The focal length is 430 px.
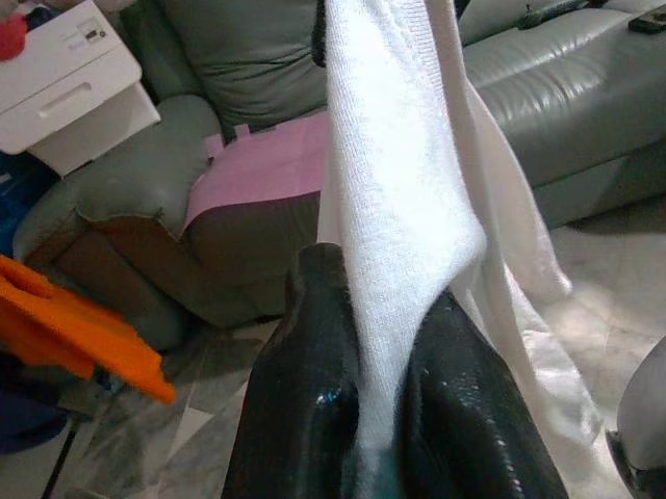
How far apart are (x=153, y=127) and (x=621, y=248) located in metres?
1.159

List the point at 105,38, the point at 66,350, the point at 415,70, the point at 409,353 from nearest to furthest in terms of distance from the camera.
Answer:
1. the point at 409,353
2. the point at 415,70
3. the point at 66,350
4. the point at 105,38

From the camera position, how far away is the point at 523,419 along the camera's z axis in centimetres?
5.6

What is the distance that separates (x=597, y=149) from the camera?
867mm

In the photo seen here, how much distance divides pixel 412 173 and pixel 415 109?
0.016 metres

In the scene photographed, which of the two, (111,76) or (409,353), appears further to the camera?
(111,76)

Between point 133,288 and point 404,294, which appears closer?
point 404,294

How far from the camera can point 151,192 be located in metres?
0.857

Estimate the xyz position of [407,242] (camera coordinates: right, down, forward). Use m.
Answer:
(0.011, -0.001, 0.065)

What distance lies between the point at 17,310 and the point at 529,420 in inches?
31.25

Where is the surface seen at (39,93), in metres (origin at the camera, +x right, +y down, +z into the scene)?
(-0.631, -0.335, 0.903)

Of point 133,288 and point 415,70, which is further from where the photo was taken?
point 133,288

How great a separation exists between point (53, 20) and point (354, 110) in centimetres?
110.8

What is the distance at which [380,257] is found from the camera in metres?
0.063

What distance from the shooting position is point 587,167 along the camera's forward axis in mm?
896

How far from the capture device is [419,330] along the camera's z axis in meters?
0.061

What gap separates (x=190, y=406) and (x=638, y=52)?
1.279 metres

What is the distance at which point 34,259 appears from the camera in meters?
0.898

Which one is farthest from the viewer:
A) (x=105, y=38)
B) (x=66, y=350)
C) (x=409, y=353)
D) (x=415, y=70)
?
(x=105, y=38)

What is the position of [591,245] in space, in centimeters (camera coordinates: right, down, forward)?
(61.6, -0.7, 99.7)

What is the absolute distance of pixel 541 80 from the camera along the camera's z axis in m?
0.862

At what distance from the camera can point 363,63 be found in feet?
0.250

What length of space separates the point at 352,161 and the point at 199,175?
1008 mm
